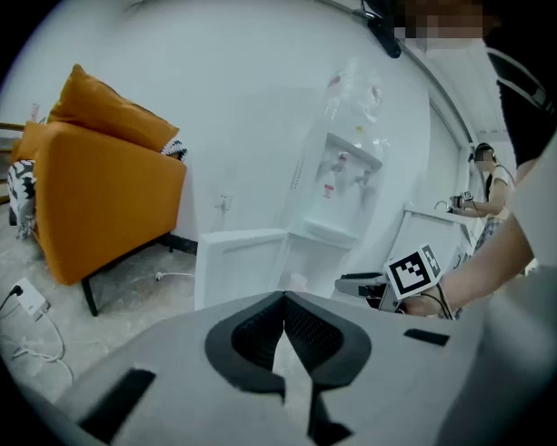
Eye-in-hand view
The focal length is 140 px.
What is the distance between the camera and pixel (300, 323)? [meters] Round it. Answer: 0.08 m.
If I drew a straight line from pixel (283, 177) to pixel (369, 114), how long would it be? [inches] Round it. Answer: 21 in.
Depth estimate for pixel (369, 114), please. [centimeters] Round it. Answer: 44 cm.
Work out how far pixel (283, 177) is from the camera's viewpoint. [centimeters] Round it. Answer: 75 cm.
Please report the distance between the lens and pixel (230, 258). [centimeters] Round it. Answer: 27 cm.
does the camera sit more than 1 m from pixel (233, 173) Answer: No.
